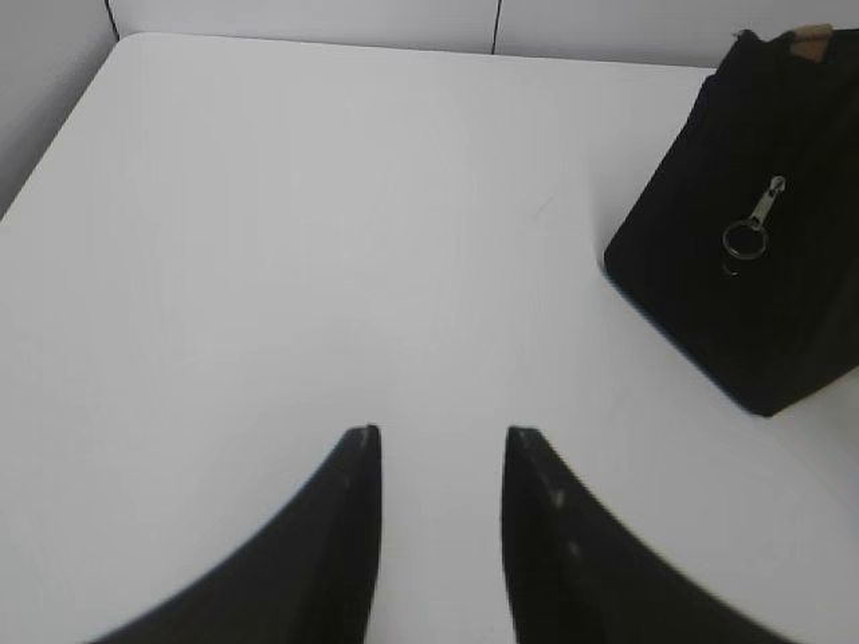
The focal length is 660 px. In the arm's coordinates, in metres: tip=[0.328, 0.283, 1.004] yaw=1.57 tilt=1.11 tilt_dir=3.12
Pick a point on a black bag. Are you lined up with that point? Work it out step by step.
Black bag: pixel (737, 255)
Going straight down, the gripper lands: below the picture
Offset right in the picture ≈ 0.187 m
Offset up in the picture ≈ 0.234 m
Picture right, in the arm's axes = (cos(yaw), sin(yaw)) = (cos(1.57), sin(1.57)) = (0.001, 1.000)
Picture up, in the arm's axes = (-sin(yaw), cos(yaw)) = (-1.000, 0.001)
Move = offset right · picture right + offset up · picture up = 0.187 · (0.001, 1.000) + 0.234 · (-1.000, 0.001) = (-0.234, 0.187) m
Target = tip + move = (0.328, 0.283) + (-0.234, 0.187) = (0.094, 0.470) m
Length of the move = √((-0.234)² + 0.187²) = 0.300 m
Lined up (within 0.02 m)? 0.300 ≥ 0.02, so no
